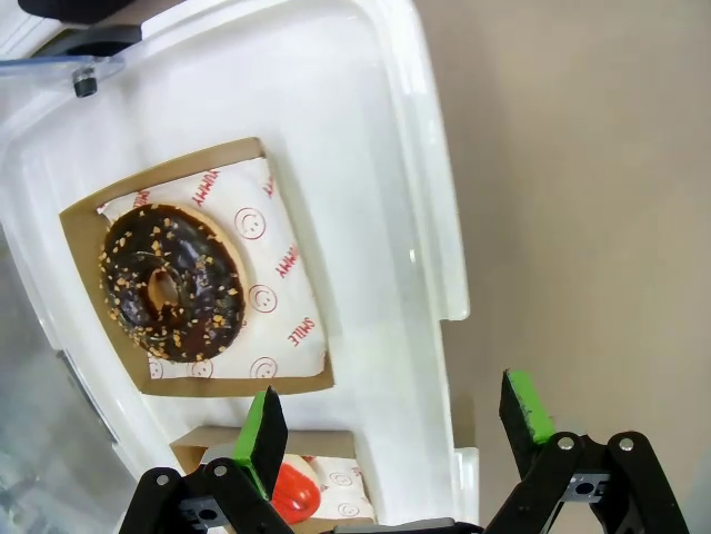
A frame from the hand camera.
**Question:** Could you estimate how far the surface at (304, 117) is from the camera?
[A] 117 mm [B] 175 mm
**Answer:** B

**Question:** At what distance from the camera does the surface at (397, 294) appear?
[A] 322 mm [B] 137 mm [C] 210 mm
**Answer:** C

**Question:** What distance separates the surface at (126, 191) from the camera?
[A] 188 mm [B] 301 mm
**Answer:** A

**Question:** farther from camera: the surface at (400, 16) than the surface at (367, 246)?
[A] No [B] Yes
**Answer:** A

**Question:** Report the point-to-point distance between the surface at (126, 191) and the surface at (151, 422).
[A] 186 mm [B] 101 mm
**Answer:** A

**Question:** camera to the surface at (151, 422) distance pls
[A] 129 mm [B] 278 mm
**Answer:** B

